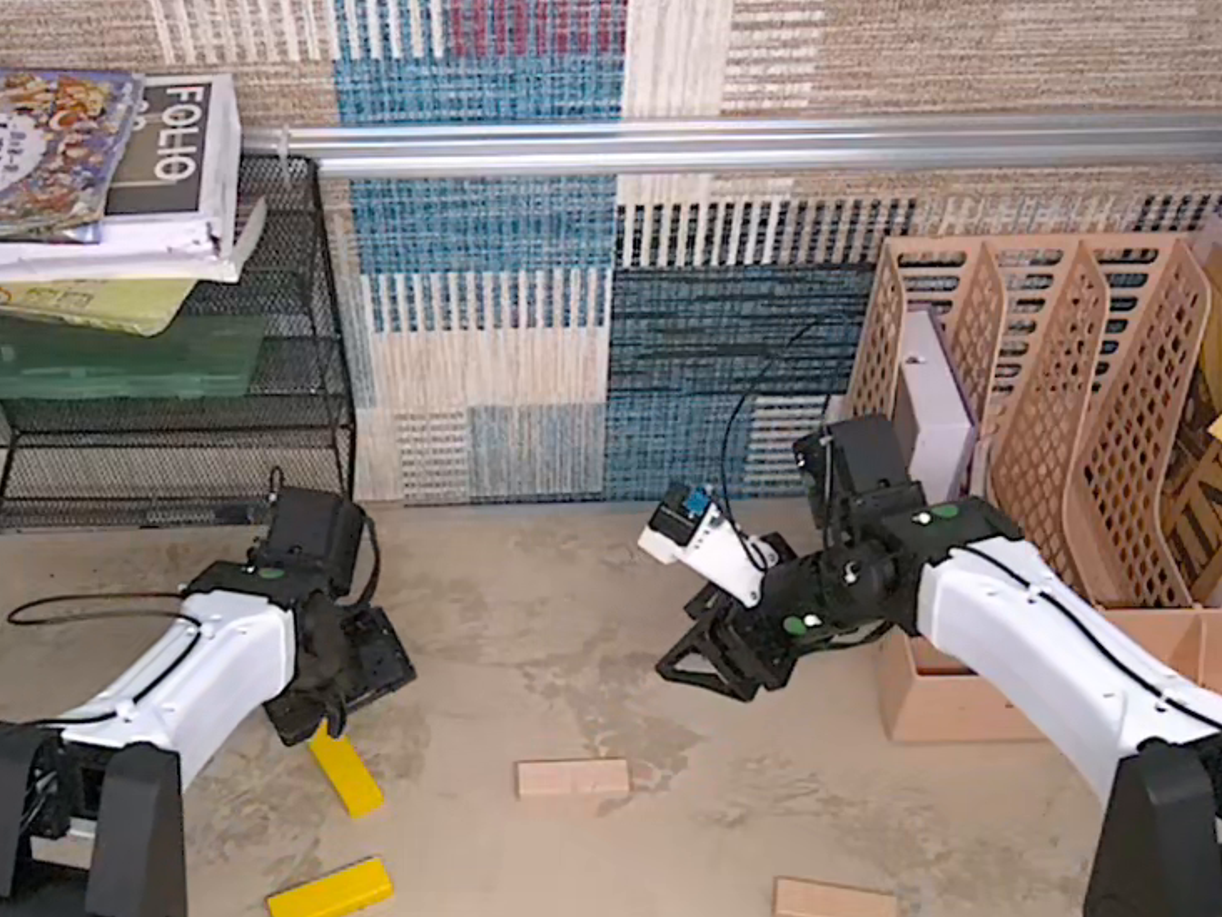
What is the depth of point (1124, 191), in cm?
101.9
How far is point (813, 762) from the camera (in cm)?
105.2
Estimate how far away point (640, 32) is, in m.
0.909
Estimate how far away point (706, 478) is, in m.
1.248
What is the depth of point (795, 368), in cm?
116.2
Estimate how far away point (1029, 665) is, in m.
0.639
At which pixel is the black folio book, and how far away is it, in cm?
(176, 214), 81.5 cm
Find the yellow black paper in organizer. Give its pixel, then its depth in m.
(1217, 483), 1.008 m
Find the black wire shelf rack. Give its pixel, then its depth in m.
(45, 405), 1.162 m
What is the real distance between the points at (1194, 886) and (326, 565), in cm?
52.5
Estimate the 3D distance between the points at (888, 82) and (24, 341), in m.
0.693
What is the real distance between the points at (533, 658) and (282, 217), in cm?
42.0
